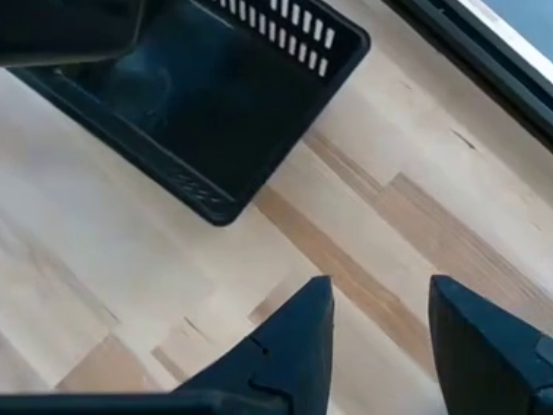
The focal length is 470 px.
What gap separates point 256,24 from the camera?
27.7cm

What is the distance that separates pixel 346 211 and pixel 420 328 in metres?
0.076

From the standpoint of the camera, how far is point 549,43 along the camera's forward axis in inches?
46.48

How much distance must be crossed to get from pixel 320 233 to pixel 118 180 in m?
0.115

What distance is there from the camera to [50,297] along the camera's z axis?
0.263 metres

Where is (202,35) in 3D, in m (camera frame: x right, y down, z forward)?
(-0.042, -0.100, 0.284)

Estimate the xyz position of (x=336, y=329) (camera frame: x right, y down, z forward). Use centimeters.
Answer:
(3.3, 6.6, 25.2)

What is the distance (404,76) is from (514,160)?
0.082m

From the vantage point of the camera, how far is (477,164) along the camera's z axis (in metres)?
0.266

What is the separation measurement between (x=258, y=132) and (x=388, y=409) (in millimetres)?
167

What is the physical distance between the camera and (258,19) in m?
0.272

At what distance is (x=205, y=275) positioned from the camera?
26.2 centimetres

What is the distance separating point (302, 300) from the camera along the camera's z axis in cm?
8.9

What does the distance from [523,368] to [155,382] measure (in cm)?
22.5

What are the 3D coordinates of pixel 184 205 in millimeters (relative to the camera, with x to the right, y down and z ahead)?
(-49, -1, 269)

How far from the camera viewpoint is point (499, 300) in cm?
24.8

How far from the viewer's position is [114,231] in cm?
26.9

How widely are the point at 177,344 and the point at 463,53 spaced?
0.228 metres
